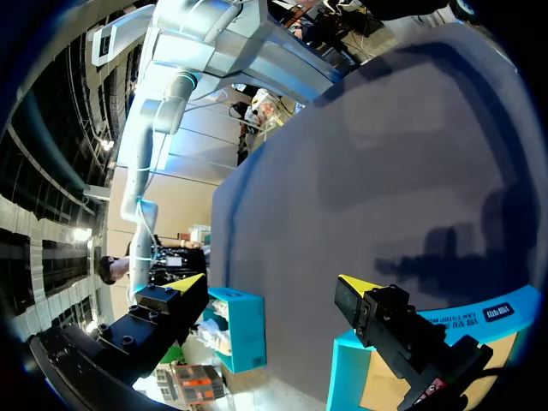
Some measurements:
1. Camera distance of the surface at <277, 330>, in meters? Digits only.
0.507
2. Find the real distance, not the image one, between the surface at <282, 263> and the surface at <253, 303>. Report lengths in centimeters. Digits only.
19.1
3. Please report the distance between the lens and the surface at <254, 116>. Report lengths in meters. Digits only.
2.461
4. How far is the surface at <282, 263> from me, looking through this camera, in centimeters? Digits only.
54.8
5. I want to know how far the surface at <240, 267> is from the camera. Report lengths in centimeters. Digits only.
77.8
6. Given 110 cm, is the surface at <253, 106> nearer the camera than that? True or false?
false
